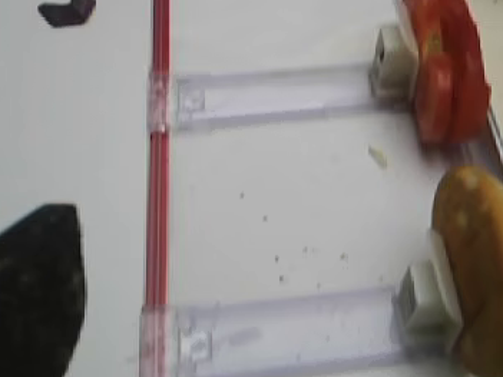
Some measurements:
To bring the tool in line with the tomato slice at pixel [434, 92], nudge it right.
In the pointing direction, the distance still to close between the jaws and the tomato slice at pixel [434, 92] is 23.0 cm.
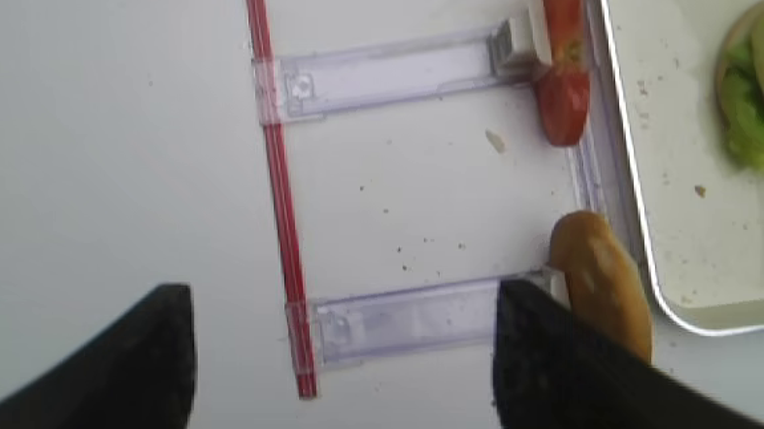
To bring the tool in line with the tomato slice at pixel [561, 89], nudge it right.
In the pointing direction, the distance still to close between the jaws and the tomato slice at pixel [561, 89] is 20.1 cm.
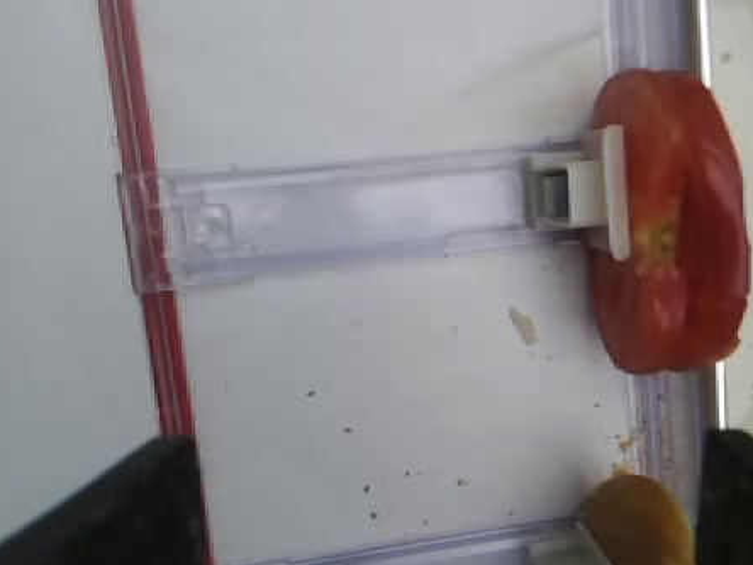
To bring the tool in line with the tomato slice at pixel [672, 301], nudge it right.
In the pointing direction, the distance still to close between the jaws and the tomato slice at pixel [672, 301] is 12.3 cm.
